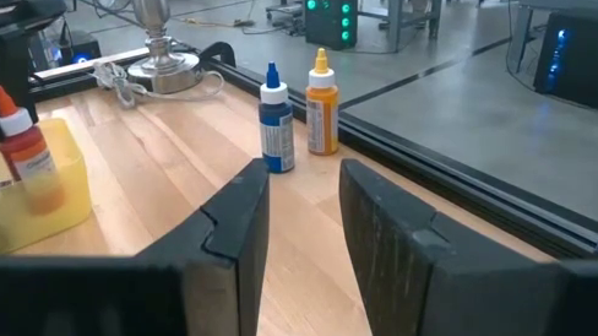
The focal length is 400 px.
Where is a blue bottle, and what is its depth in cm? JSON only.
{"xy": [276, 110], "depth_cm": 39.9}
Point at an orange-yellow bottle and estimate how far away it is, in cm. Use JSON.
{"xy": [321, 90], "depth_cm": 42.7}
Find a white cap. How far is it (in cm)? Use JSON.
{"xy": [14, 123], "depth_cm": 32.5}
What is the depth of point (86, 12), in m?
4.72
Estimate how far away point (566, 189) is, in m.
1.89
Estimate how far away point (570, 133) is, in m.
2.36
